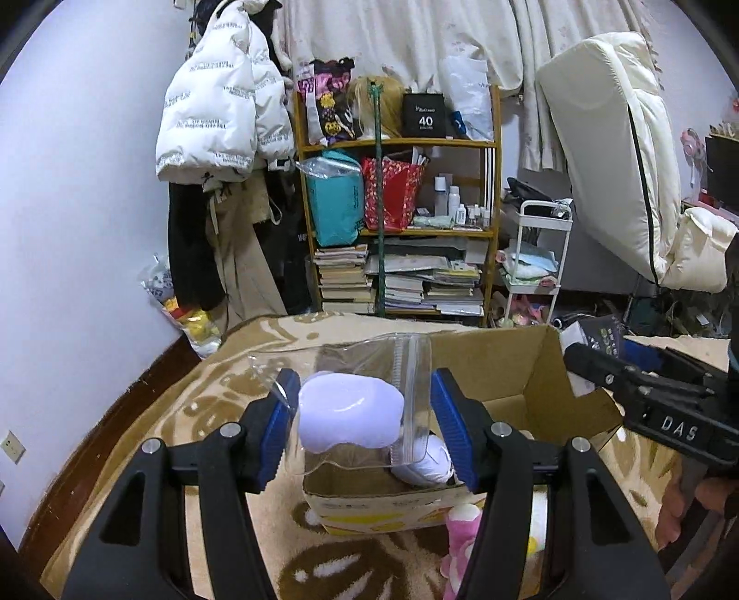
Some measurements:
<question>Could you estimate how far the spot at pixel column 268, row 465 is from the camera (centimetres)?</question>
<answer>It's about 7.0 cm away.</answer>
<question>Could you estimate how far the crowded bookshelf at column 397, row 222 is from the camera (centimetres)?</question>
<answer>It's about 96.6 cm away.</answer>
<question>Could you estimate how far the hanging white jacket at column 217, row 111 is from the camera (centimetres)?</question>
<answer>It's about 54.5 cm away.</answer>
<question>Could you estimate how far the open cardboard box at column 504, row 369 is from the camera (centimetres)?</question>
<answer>It's about 28.3 cm away.</answer>
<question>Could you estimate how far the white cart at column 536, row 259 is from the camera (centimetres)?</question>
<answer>It's about 86.7 cm away.</answer>
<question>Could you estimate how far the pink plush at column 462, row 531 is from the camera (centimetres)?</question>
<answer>It's about 13.0 cm away.</answer>
